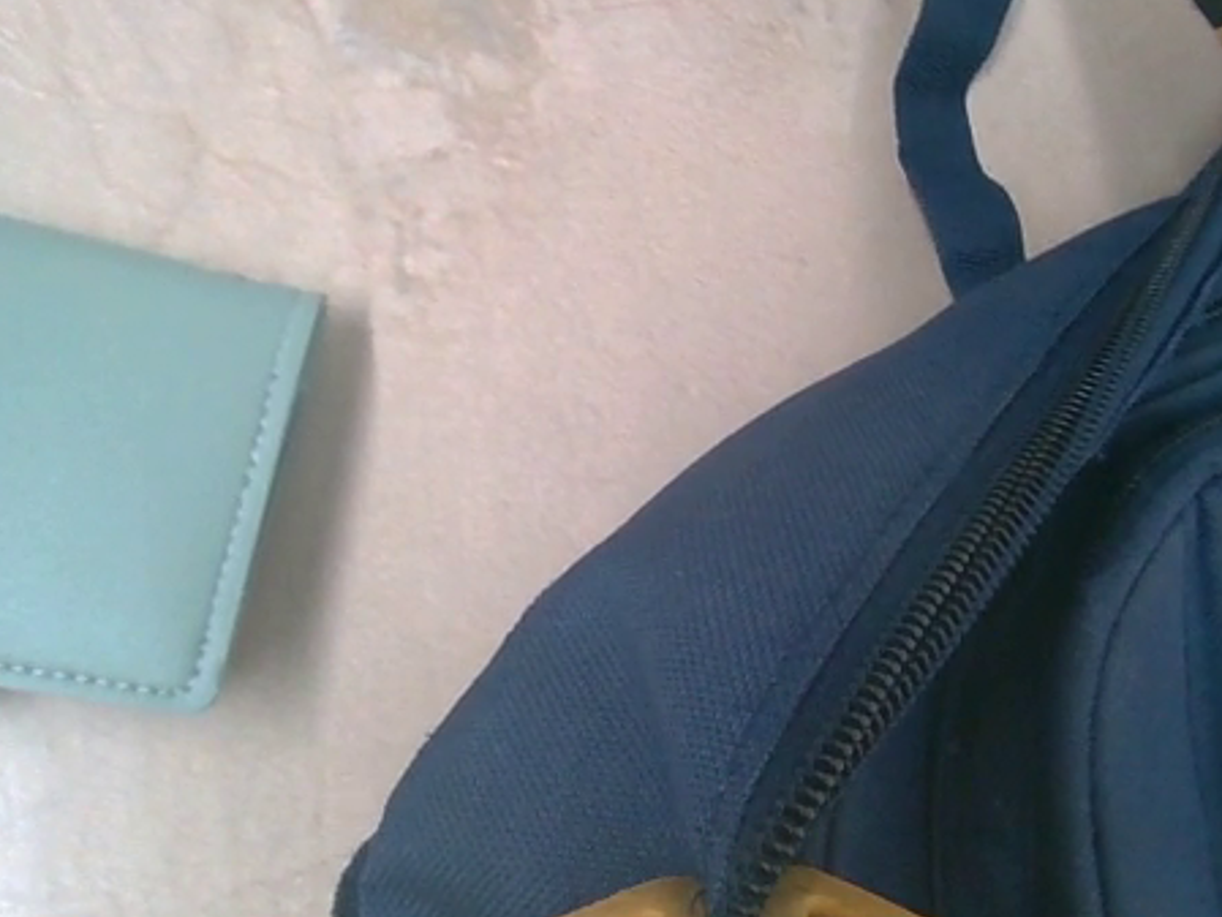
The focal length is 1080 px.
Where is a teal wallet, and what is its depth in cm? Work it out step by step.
Position in the image: (66, 447)
Endpoints: (82, 696), (91, 242)
Apparent size = √((91 − 82)² + (696 − 242)²) = 454 px
Physical size ≈ 7.5 cm
Distance from the camera = focal length × physical size / apparent size = 1080 × 7.5 / 454 = 17.8 cm
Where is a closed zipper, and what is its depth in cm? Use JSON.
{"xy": [951, 599], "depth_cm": 9.3}
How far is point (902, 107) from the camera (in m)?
0.241
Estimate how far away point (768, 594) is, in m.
0.100
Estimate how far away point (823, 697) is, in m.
0.087
